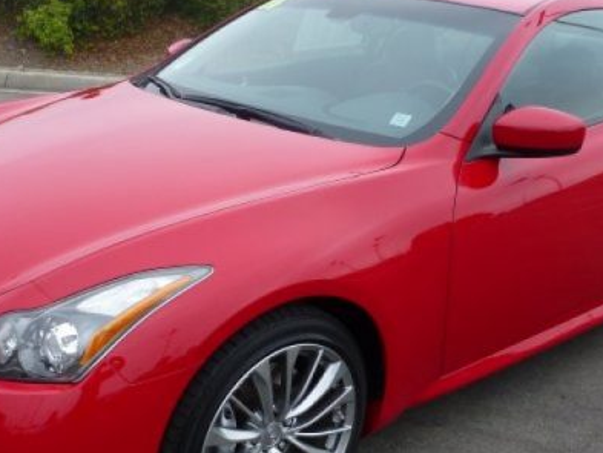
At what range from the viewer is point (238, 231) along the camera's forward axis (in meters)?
2.58

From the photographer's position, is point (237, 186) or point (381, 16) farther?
point (381, 16)

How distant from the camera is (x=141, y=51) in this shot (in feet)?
34.7

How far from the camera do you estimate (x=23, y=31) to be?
1039 centimetres

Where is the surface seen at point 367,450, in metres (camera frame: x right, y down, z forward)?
(0.22, 0.75, 3.34)

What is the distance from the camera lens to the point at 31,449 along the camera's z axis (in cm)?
226

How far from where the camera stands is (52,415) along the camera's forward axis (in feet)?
7.41

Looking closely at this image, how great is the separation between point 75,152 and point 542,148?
1428 mm

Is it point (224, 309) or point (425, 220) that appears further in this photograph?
point (425, 220)

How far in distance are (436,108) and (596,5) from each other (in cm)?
112

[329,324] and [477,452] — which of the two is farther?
[477,452]

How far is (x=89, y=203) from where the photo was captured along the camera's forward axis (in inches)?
106

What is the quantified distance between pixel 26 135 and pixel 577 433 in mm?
2153

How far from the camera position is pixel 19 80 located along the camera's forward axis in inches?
377

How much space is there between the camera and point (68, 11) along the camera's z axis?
10137 mm

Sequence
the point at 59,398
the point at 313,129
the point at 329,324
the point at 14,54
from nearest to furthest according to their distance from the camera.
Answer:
the point at 59,398
the point at 329,324
the point at 313,129
the point at 14,54

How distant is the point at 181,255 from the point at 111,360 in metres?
0.33

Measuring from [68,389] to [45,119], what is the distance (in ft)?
4.83

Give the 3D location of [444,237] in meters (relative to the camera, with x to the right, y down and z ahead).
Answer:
(0.43, 0.03, 3.00)

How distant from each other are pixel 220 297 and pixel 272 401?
0.40 m

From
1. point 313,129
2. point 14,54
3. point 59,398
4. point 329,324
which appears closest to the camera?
point 59,398

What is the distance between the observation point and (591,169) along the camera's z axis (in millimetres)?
3526

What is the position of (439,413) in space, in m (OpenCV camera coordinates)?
(0.50, 0.68, 3.62)
